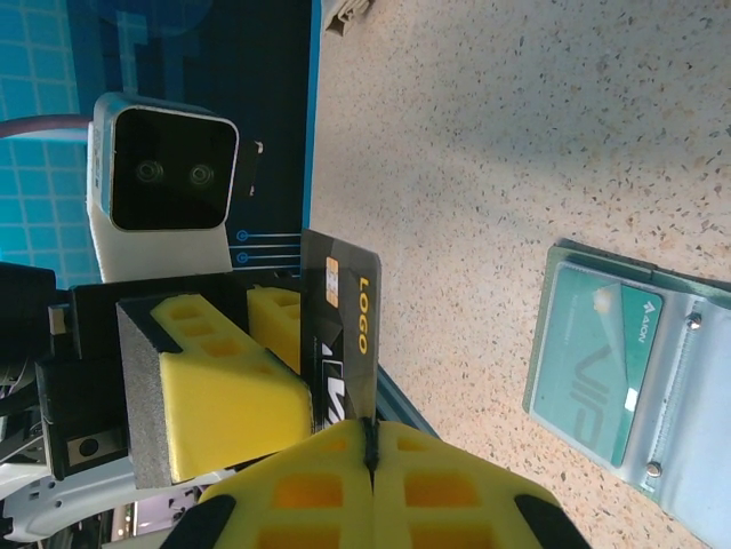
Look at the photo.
Query: So how far is the card holder at (691, 389) from the dark credit card at (343, 332)? No need to be exact. Tell me briefly.
Result: About 16 cm.
Query: Depth estimate for the teal card at (594, 366), please. No need to be exact. Tell me briefly.
Result: The depth is 22 cm.
Query: The spot at (135, 246) or the spot at (652, 151), which one's closer? Tell me briefly.
Result: Looks like the spot at (135, 246).
